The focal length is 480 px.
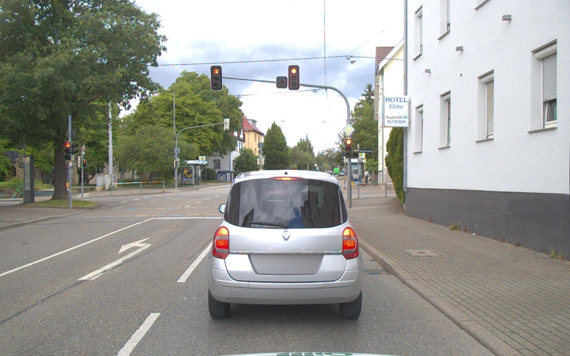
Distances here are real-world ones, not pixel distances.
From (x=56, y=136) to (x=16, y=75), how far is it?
17.6ft

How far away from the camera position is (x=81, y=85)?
72.0 feet

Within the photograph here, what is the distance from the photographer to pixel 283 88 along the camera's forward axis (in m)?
21.3

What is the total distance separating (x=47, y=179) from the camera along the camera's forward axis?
52.4 meters

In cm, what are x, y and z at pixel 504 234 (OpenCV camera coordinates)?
(445, 118, 994)

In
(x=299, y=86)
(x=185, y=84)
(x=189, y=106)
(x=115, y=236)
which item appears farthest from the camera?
(x=185, y=84)

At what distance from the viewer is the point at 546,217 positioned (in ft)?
27.8

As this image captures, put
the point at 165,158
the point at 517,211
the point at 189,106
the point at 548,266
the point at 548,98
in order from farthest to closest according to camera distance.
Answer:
the point at 189,106 → the point at 165,158 → the point at 517,211 → the point at 548,98 → the point at 548,266

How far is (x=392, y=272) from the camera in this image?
770cm

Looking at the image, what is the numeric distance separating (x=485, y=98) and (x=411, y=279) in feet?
19.2

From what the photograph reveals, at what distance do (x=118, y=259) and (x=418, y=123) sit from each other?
1062 cm

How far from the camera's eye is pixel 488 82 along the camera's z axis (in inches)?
436

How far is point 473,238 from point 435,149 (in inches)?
165

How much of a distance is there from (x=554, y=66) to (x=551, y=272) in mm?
3695

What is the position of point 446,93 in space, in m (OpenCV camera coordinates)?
(4.31, -2.14, 13.13)

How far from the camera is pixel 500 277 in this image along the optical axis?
22.3ft

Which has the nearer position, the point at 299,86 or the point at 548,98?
the point at 548,98

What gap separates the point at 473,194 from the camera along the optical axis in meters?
11.4

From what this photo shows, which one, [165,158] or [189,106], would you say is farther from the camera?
[189,106]

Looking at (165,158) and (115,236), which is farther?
(165,158)

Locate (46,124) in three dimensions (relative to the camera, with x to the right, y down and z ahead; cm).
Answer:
(-1317, -263, 2594)

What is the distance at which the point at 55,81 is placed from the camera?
69.4 feet

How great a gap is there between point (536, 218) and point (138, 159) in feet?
149
